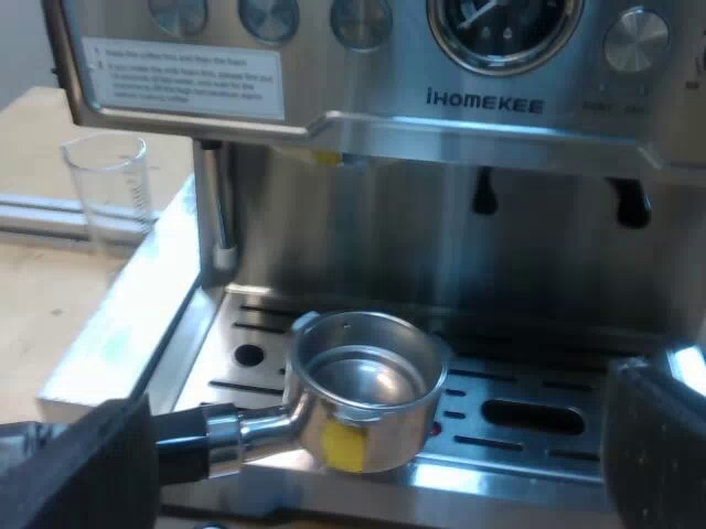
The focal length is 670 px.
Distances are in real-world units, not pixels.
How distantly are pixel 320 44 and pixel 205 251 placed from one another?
0.780ft

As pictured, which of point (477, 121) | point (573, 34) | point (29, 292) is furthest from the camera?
point (29, 292)

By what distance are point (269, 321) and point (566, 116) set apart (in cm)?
24.6

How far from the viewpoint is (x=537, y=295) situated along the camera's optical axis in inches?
16.41

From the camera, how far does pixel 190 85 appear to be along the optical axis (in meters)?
0.238

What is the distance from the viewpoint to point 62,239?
55.7cm

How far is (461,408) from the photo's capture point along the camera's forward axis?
37.4cm

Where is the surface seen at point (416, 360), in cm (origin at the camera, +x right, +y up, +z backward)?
(2.4, -3.8, -30.4)

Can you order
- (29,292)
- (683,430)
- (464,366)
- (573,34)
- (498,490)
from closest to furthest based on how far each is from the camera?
(683,430)
(573,34)
(498,490)
(464,366)
(29,292)

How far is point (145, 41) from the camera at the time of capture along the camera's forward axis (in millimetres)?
230

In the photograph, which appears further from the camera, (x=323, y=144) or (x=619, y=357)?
(x=619, y=357)

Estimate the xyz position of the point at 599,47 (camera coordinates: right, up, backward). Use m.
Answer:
(0.075, 0.072, -0.214)

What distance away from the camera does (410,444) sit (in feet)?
0.888

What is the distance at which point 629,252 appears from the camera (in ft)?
1.278

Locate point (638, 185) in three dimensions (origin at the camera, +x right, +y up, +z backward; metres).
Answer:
(0.125, 0.041, -0.308)

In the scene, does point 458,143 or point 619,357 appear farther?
point 619,357

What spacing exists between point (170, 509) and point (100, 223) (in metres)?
0.212

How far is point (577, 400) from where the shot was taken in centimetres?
38.1

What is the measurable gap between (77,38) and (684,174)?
21.5 centimetres

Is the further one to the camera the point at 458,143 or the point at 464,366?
the point at 464,366

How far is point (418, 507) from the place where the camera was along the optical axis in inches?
13.81

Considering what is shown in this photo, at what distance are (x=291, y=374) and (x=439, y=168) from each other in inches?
6.19

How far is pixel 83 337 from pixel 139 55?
0.759ft
